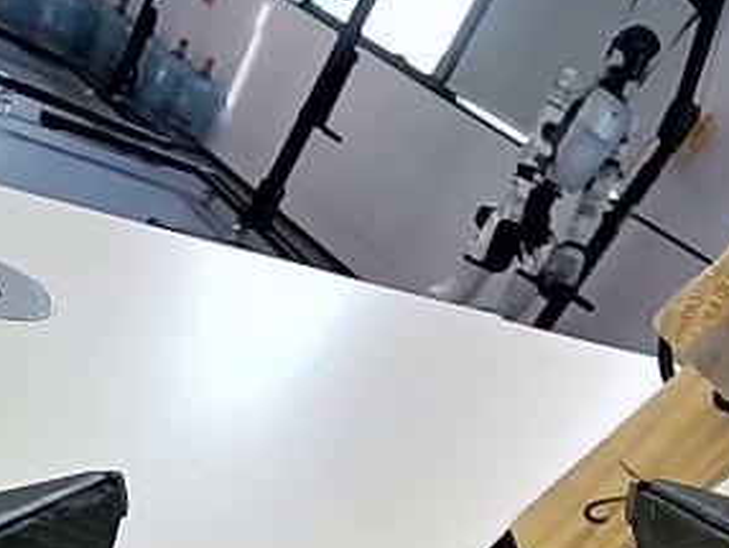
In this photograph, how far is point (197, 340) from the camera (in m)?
0.443

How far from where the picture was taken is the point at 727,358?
0.227 meters

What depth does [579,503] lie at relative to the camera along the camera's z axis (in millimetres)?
265

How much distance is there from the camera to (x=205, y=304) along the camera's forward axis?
0.495 metres

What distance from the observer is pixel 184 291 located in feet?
1.630
